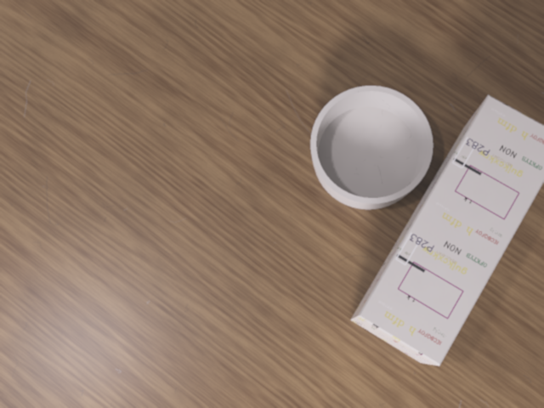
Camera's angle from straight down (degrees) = 11
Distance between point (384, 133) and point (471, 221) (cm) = 9.7
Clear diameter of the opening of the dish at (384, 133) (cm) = 6.5
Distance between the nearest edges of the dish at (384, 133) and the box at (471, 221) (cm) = 0.6
